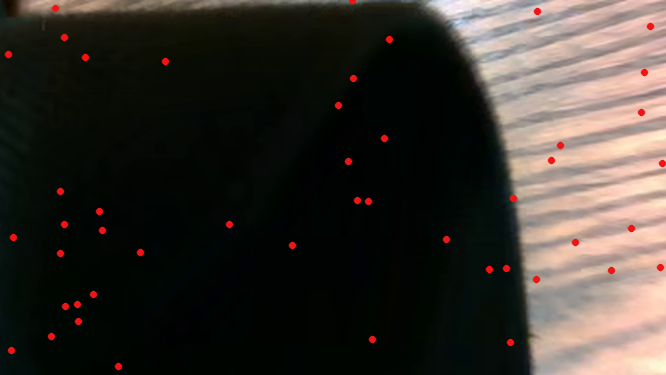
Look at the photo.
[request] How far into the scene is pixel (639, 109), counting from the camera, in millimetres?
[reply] The camera is 105 mm from pixel (639, 109).
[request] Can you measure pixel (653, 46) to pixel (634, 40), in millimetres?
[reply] Somewhere around 3 mm.
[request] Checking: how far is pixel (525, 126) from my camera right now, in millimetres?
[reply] 104 mm, roughly.
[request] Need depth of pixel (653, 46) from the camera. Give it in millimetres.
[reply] Pixel (653, 46) sits about 103 mm away.
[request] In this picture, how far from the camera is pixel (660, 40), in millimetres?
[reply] Its depth is about 103 mm.
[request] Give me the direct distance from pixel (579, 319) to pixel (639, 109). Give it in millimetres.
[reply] 40 mm
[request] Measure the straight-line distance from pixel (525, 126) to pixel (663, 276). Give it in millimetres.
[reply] Straight line: 39 mm.
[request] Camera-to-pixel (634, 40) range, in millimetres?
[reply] The depth is 103 mm.
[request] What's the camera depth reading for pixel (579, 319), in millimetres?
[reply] Pixel (579, 319) sits about 111 mm away.
